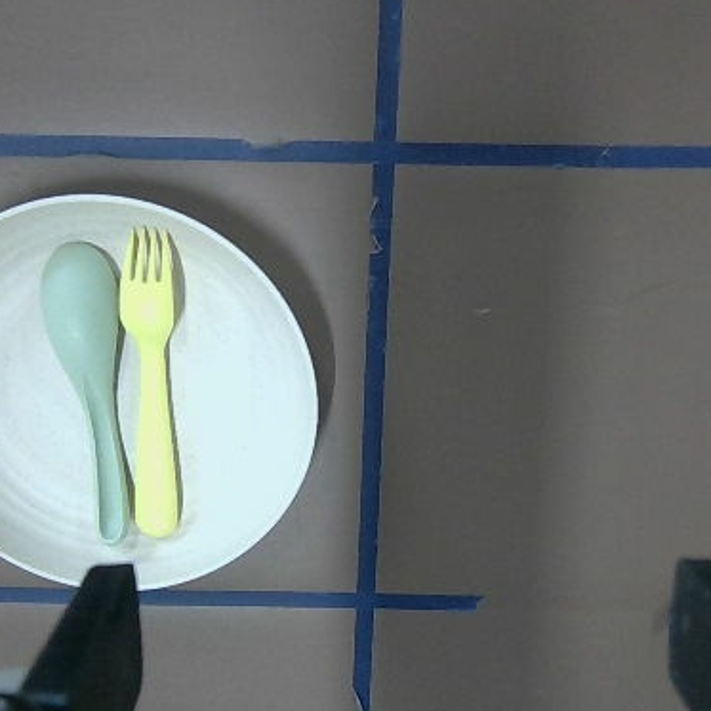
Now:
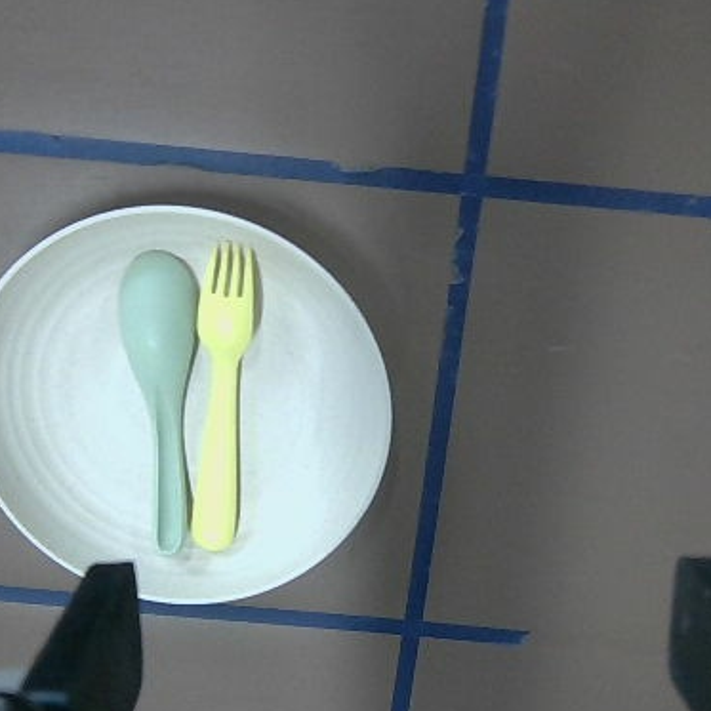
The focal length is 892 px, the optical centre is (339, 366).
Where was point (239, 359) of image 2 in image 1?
[165, 344]
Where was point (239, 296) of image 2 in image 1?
[157, 281]
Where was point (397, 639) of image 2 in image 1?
[351, 612]
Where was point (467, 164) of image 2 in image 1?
[377, 132]
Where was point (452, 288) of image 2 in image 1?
[373, 258]
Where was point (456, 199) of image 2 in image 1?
[368, 168]
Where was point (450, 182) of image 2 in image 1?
[361, 151]
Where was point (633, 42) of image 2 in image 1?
out of view
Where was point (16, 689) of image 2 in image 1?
on the gripper
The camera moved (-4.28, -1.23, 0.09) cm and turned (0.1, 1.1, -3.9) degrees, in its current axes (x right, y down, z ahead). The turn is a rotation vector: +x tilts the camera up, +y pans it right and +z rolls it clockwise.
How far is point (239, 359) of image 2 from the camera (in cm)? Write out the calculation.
Match in image 1: (165, 344)
Lens distortion: small
With the camera's turn undone = (165, 344) rotated by (-0.1, -1.1, 3.9) degrees = (149, 333)
Parallax in x = 149 - 239 = -90 px
Pixels from centre = 149 - 339 = -190 px
Depth = (focal length * move right - pixels from centre * move ahead) / parallax = (892 * (-4.28) - (-190) * 0.09) / (-90) = (-3817.76 - (-17.1)) / (-90) = -3800.66 / (-90) = 42.2 cm
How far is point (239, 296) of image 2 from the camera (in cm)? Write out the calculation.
Match in image 1: (157, 281)
Lens distortion: small
With the camera's turn undone = (157, 281) rotated by (-0.1, -1.1, 3.9) degrees = (145, 269)
Parallax in x = 145 - 239 = -94 px
Pixels from centre = 145 - 339 = -194 px
Depth = (focal length * move right - pixels from centre * move ahead) / parallax = (892 * (-4.28) - (-194) * 0.09) / (-94) = (-3817.76 - (-17.46)) / (-94) = -3800.3 / (-94) = 40.4 cm
